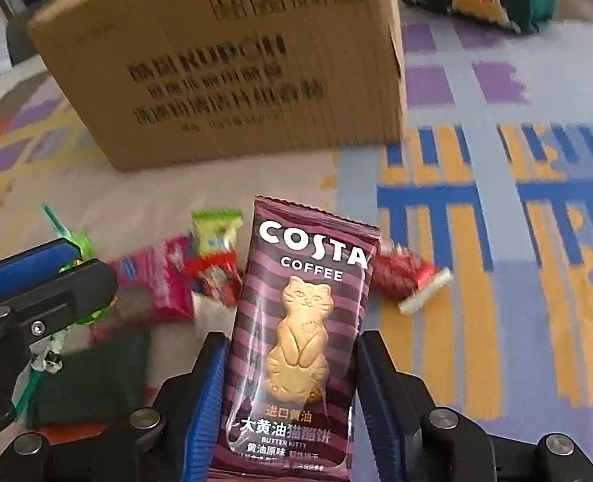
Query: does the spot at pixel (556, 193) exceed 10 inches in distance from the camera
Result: no
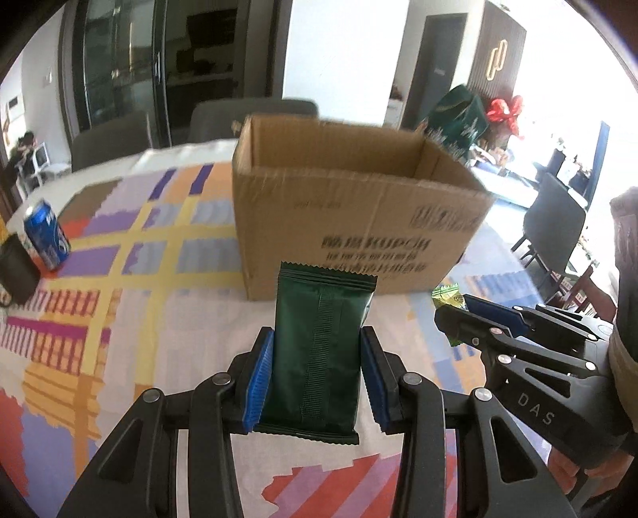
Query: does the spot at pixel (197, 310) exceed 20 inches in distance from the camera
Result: no
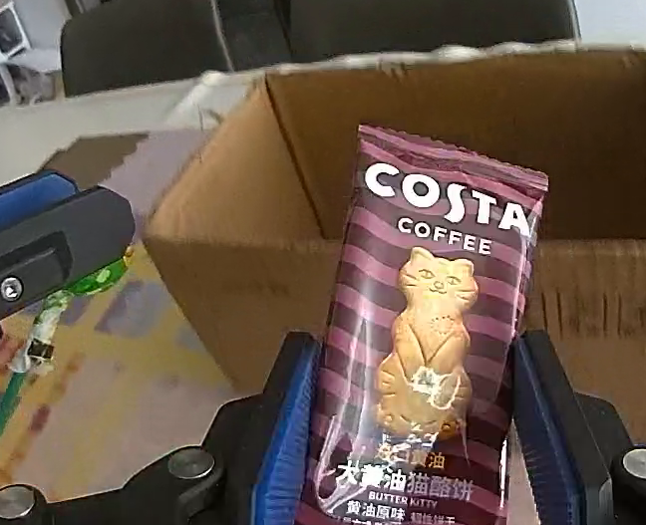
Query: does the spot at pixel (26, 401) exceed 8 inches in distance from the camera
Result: yes
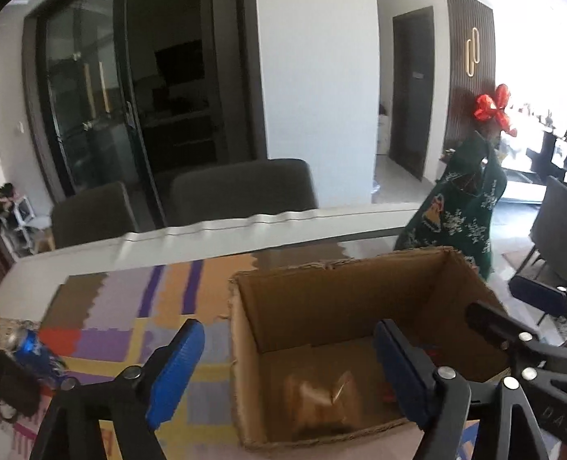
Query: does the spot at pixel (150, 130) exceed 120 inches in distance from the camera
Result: no
